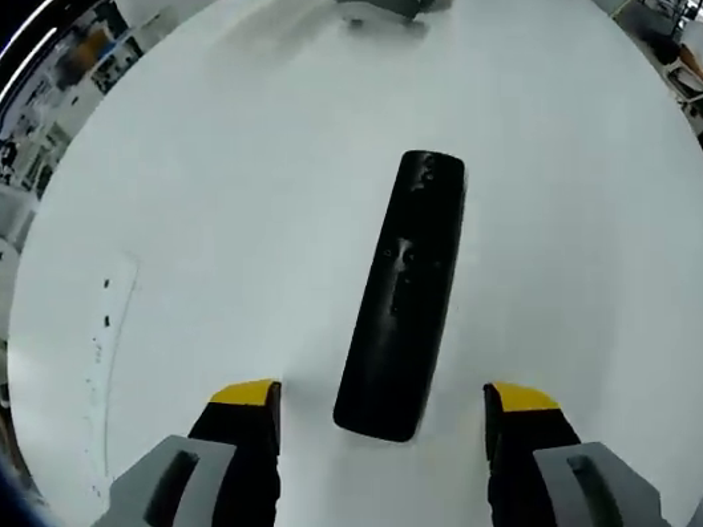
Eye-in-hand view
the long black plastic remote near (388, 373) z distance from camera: 0.11 m.
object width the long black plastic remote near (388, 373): 0.04 m.
